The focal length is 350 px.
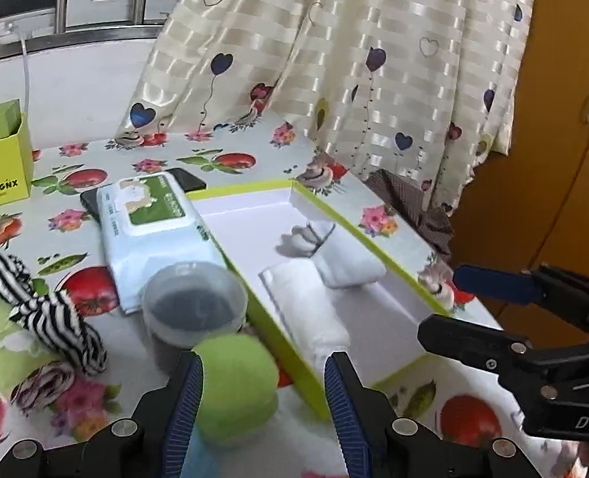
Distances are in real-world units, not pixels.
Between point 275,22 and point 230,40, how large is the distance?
0.09 metres

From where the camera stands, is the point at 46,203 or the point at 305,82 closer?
the point at 46,203

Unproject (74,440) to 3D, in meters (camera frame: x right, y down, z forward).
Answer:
(-0.140, 0.127, 0.161)

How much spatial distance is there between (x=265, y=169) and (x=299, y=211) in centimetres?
13.4

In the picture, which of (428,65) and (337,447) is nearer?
(337,447)

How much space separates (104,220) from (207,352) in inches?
6.51

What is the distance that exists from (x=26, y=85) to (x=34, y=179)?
18.3 cm

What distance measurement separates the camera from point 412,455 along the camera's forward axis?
0.209ft

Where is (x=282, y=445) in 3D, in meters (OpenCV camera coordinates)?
(-0.006, 0.135, 0.198)

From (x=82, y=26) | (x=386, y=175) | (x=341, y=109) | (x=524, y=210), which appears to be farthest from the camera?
(x=524, y=210)

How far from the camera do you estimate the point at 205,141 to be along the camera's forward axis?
628 millimetres

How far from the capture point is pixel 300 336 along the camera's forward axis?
260 millimetres

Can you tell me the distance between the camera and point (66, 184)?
42.0 centimetres

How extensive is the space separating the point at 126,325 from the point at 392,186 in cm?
66.7

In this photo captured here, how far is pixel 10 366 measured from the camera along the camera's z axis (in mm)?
154

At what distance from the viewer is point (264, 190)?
1.433ft

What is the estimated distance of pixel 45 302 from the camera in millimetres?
182

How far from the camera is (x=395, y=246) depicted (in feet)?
1.38

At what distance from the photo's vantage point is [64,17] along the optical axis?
15.84 inches

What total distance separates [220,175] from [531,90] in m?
0.91

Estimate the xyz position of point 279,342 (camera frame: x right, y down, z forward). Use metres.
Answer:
(-0.010, 0.075, 0.244)

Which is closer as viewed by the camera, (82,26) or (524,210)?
(82,26)

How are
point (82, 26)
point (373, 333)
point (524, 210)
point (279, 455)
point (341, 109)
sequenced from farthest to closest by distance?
1. point (524, 210)
2. point (341, 109)
3. point (82, 26)
4. point (373, 333)
5. point (279, 455)
